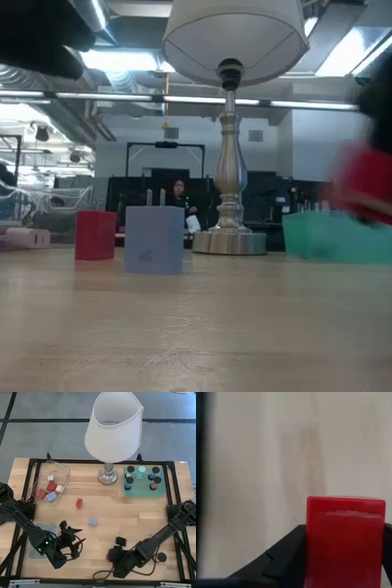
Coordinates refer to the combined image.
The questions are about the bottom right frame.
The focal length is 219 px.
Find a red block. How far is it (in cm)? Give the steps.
Position in the image: (345, 546)
Opposite edges: (307, 557), (382, 559)
Size in the image = sqrt((382 - 307)^2 + (559 - 557)^2) = 75 px
Actual size: about 3.1 cm
Distance = focal length * actual size / size in the image = 219 * 3.1 / 75 = 9.1 cm
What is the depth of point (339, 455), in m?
0.17
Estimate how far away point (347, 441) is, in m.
0.17
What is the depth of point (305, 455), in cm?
17.2
